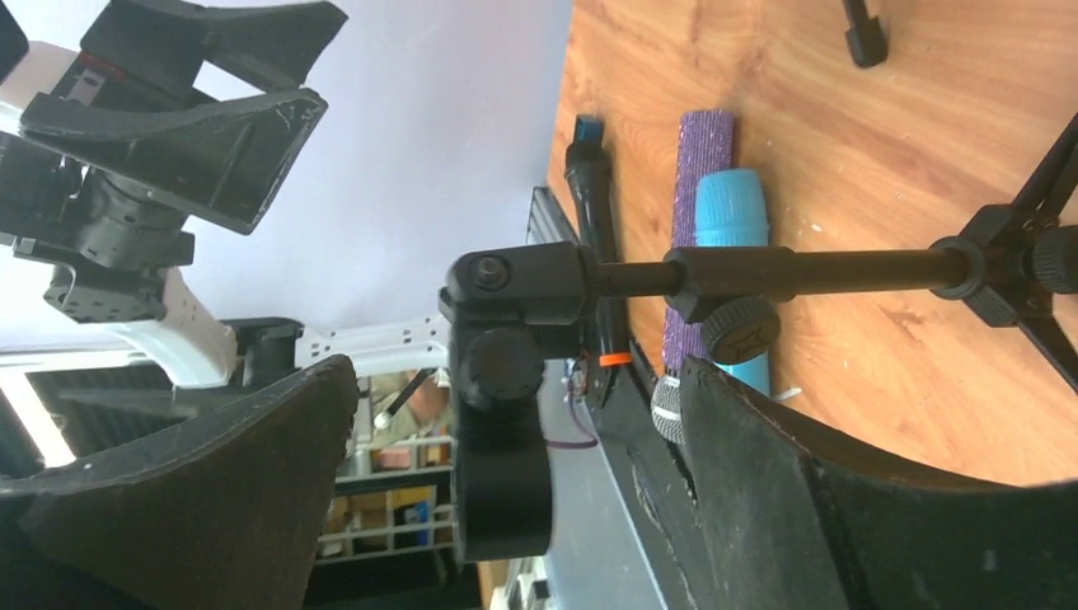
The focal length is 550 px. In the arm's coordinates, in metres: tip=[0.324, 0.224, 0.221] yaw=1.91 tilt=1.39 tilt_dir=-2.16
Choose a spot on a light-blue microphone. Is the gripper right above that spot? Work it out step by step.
Light-blue microphone: at (731, 209)
Spot straight below the gripper: (1040, 350)
Gap right in the image ≈ -0.140 m
Gap up in the image ≈ 0.080 m
Image right, in the arm's axes = (cos(yaw), sin(yaw)) = (cos(1.91), sin(1.91)) = (-0.333, 0.943)
Image up, in the arm's axes = (-sin(yaw), cos(yaw)) = (-0.943, -0.333)
Move = gap right · image right + gap up · image up = -0.140 · (-0.333, 0.943) + 0.080 · (-0.943, -0.333) = (-0.029, -0.159) m
New position = tip + move = (0.324, 0.224) + (-0.029, -0.159) = (0.295, 0.065) m
Length of the move = √((-0.029)² + (-0.159)²) = 0.162 m
Lined up (within 0.02 m)? 0.162 ≥ 0.02, so no
